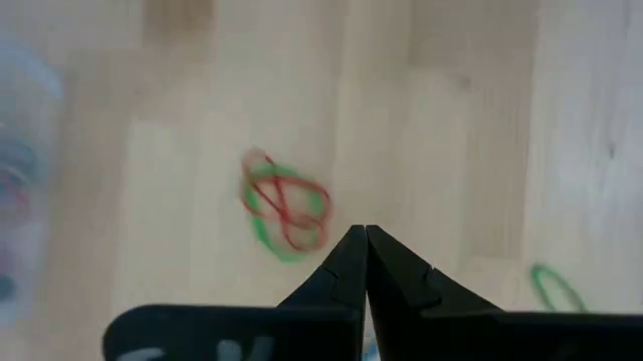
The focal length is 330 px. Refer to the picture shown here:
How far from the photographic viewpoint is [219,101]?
0.730ft

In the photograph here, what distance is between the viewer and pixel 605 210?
0.235 metres

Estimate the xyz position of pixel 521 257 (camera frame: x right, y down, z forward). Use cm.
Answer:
(14.1, 5.2, 23.0)

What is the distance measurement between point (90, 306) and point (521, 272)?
0.296 m

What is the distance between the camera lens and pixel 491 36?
23.5 centimetres

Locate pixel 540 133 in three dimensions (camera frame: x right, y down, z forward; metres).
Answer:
(0.156, -0.037, 0.234)

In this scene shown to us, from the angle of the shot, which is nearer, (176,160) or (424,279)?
(424,279)

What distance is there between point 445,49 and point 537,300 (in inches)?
7.52

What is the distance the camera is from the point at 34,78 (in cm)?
21.4

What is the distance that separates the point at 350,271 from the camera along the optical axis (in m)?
0.072

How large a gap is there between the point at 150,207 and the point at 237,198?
0.059 m

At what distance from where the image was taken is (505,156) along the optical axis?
23.2 cm

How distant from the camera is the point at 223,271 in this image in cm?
21.9

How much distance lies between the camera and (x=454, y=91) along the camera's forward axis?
0.760ft

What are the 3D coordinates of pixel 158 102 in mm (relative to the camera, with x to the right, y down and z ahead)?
(-113, -56, 220)

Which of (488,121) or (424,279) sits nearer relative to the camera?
(424,279)

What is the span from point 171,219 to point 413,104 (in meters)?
0.184

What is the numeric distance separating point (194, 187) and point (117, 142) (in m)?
0.060

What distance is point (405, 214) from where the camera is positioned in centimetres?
22.7

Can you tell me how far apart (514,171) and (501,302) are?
0.093m

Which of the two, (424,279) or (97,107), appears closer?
(424,279)
